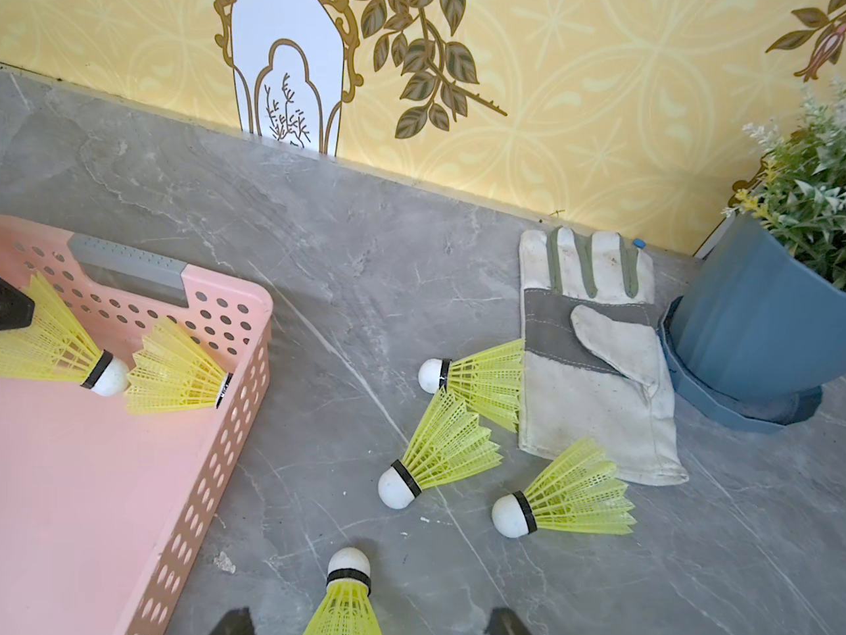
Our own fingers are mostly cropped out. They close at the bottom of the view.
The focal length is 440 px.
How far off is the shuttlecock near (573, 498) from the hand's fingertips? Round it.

~23 centimeters

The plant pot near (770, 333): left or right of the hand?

right

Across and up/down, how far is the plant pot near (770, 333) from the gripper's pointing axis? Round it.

right 29 centimeters, down 3 centimeters

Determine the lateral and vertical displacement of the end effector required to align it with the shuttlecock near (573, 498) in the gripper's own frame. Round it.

right 13 centimeters, down 10 centimeters

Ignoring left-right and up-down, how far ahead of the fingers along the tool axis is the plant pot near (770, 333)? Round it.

~24 centimeters

